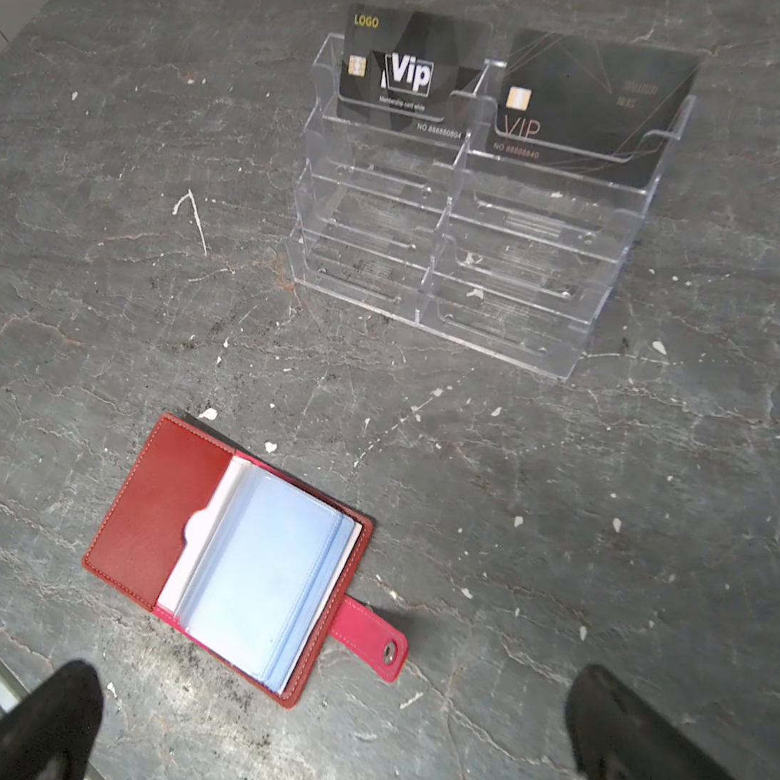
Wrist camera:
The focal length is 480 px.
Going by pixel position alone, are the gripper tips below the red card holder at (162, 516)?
Yes
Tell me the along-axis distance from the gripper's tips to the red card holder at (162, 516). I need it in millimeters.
Roughly 184 millimeters
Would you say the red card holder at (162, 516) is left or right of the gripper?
Left
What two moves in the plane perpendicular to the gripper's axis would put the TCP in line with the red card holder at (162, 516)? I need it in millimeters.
107 millimeters left, then 107 millimeters down
